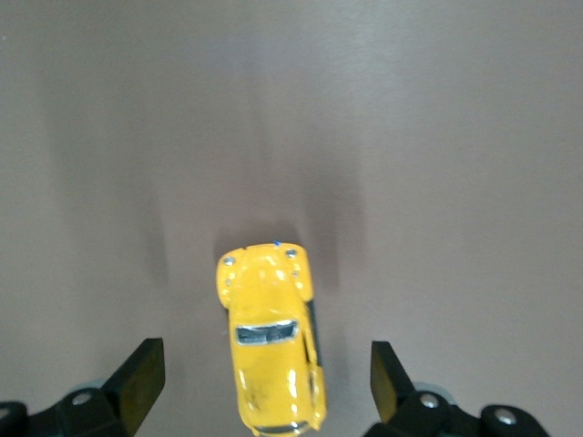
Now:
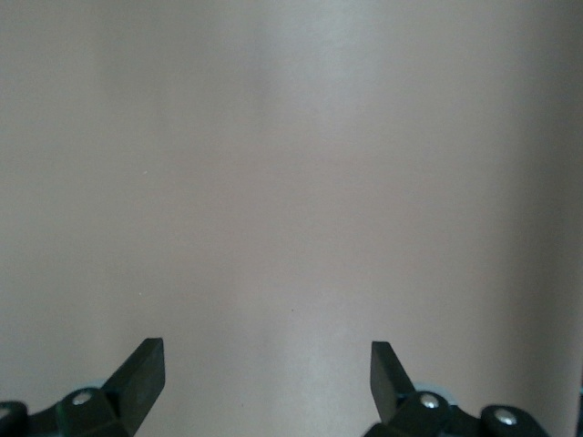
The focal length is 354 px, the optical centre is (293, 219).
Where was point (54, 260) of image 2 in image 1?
out of view
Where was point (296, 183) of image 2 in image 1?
[520, 331]
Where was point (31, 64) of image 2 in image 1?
[13, 158]
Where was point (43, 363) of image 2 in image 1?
out of view
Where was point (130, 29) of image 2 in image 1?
[185, 72]
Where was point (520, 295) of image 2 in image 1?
out of view
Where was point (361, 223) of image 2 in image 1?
out of view
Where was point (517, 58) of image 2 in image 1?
out of view
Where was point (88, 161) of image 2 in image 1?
[126, 323]
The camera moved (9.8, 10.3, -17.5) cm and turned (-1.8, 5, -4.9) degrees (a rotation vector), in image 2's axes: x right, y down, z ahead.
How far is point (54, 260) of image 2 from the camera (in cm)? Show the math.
Match in image 1: out of view, so can't triangulate
Depth by eye ~ 37.4 cm
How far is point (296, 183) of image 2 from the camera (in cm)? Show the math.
Match in image 1: (520, 331)
Lens distortion: small
Without the rotation = (520, 331) rotated by (1.8, -5, 4.9) degrees = (468, 330)
Shift in x = 468 - 296 = 172 px
Pixels from centre = 468 - 293 = 175 px
Depth = (focal length * move right - pixels from centre * move ahead) / shift = (354 * 9.8 - 175 * (-17.5)) / 172 = (3469.2 - (-3062.5)) / 172 = 6531.7 / 172 = 38.0 cm
